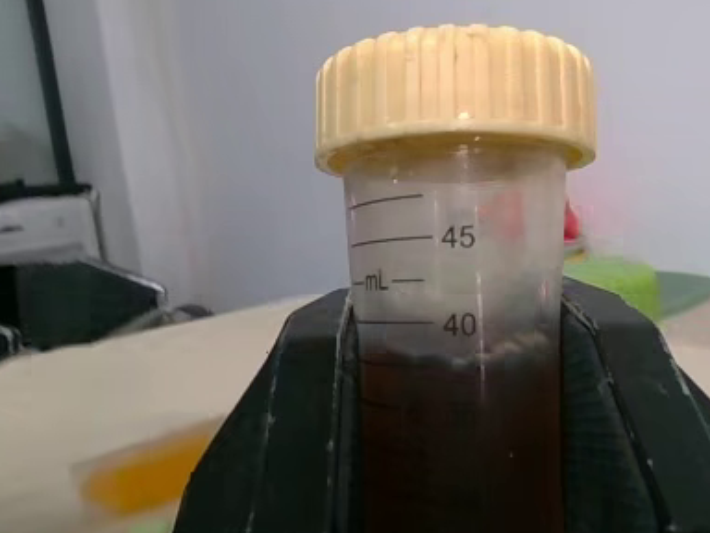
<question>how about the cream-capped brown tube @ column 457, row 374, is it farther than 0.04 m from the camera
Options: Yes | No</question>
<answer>Yes</answer>
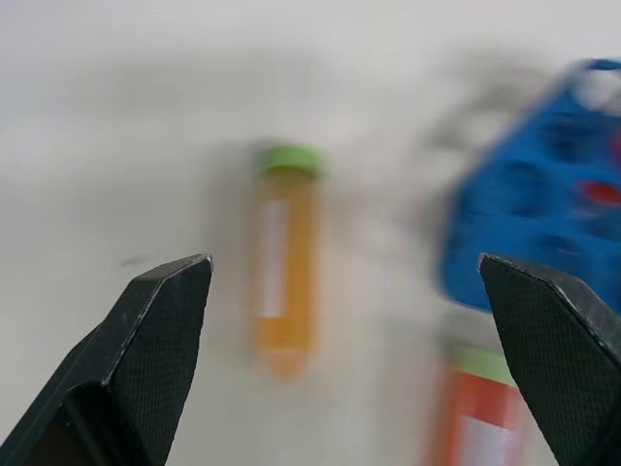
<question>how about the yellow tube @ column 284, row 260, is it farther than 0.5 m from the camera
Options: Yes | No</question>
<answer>No</answer>
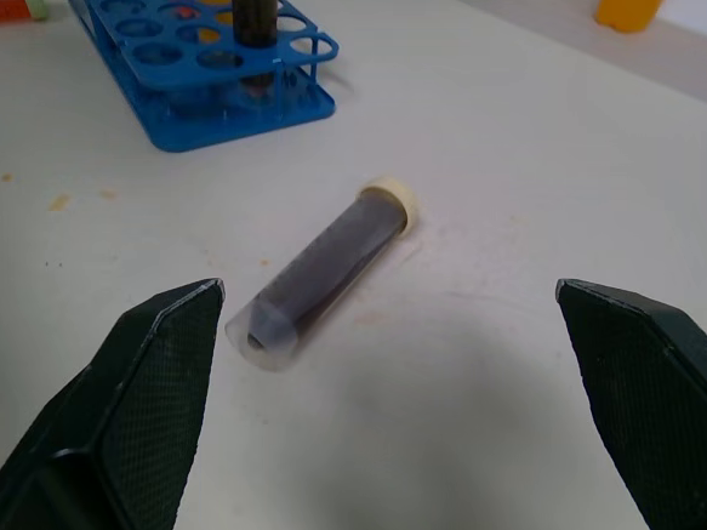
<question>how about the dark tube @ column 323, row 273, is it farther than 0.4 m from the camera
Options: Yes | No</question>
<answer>No</answer>
